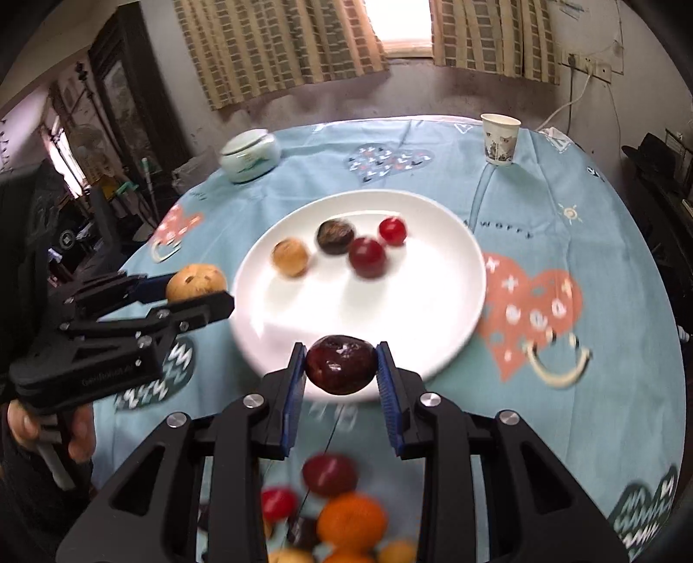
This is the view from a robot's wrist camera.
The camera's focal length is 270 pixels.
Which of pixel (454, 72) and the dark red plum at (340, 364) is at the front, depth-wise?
dark red plum at (340, 364)
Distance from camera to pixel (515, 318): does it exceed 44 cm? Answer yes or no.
No
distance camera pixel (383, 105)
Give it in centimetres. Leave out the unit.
92.4
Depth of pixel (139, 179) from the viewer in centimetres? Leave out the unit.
133.7
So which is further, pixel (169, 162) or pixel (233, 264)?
pixel (169, 162)
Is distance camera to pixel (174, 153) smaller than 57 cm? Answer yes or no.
No
